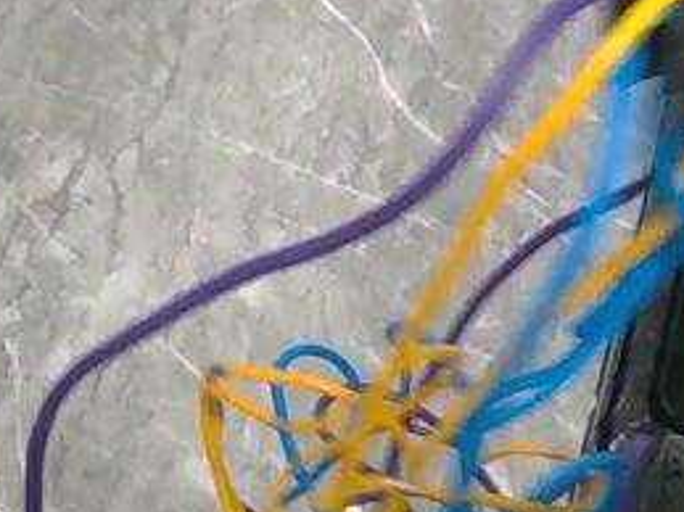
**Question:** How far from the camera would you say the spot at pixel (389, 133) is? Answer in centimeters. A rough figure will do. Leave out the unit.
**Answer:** 44

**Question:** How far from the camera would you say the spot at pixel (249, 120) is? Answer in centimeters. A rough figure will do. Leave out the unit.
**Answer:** 43

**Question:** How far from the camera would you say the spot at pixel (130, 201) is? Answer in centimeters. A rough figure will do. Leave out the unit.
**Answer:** 39

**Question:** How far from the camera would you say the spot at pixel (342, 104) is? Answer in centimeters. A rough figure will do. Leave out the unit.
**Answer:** 44

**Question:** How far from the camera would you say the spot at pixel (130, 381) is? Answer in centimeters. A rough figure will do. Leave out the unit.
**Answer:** 36

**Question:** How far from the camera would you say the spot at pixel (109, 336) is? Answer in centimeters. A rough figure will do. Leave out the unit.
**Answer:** 37

